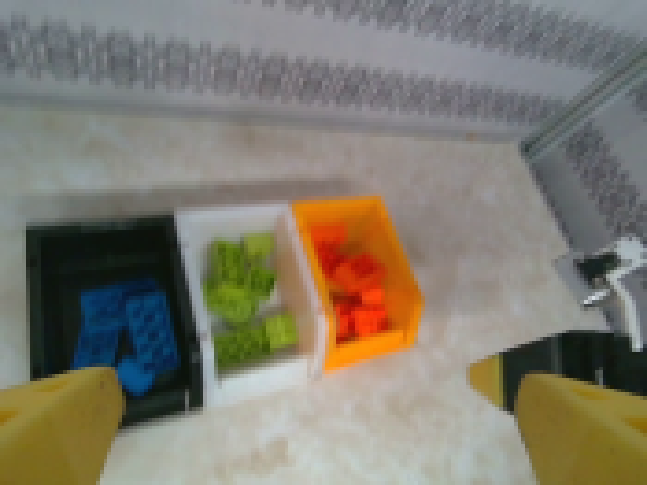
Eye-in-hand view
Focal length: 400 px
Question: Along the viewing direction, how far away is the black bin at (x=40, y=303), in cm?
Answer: The z-distance from the camera to the black bin at (x=40, y=303) is 30.8 cm.

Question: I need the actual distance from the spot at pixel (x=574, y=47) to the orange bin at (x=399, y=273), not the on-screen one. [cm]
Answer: The straight-line distance between the spot at pixel (x=574, y=47) and the orange bin at (x=399, y=273) is 47.2 cm.

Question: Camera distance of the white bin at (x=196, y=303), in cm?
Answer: The white bin at (x=196, y=303) sits 34.9 cm from the camera.

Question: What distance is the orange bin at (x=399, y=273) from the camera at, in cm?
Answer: The picture puts the orange bin at (x=399, y=273) at a depth of 45.8 cm.

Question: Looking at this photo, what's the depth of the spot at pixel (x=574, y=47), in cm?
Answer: From the look of it, the spot at pixel (x=574, y=47) is 60.3 cm from the camera.

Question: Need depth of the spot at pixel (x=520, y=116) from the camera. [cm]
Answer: The distance from the camera to the spot at pixel (x=520, y=116) comes out to 73.4 cm.

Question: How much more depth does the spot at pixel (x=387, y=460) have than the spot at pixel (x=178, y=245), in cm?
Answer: The spot at pixel (x=387, y=460) sits deeper in the scene than the spot at pixel (x=178, y=245), by 5.7 cm.

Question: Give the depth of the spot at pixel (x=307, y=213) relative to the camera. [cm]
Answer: Relative to the camera, the spot at pixel (x=307, y=213) sits at a depth of 44.6 cm.

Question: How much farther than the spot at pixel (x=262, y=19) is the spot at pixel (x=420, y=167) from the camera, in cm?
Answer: The difference in camera distance, the spot at pixel (x=420, y=167) minus the spot at pixel (x=262, y=19), is 21.4 cm.

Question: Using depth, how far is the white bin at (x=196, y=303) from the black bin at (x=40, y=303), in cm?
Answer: The estimated distance from the black bin at (x=40, y=303) to the white bin at (x=196, y=303) is 11.8 cm.

